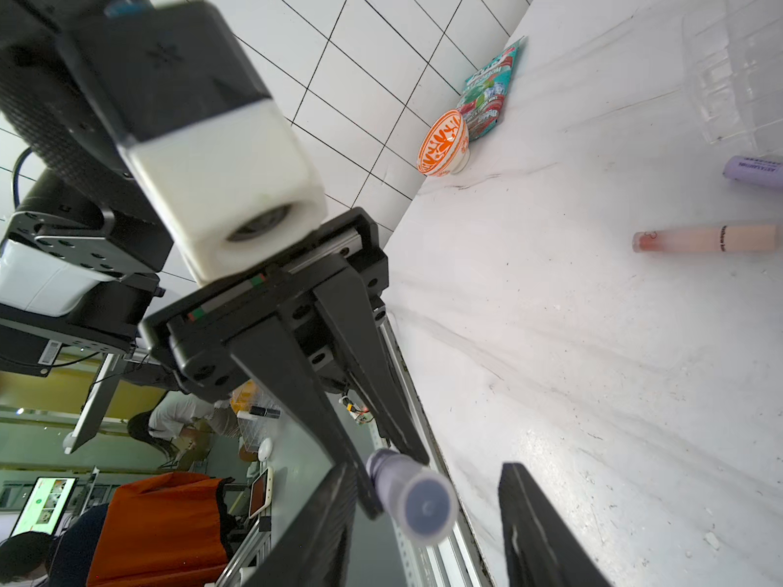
Q1. Along the gripper's forward direction, how far do the fingertips have left to the pink tube at (706, 238)?
A1. Approx. 189 millimeters.

Q2. In this wrist-cam shot, is the pink tube at (706, 238) on the left or the right side of the fingers?
A2. I'd say right.

Q3. How much higher or lower than the tool line is the pink tube at (706, 238), as seen by the wrist camera?
A3. 8 millimeters up in the wrist view.

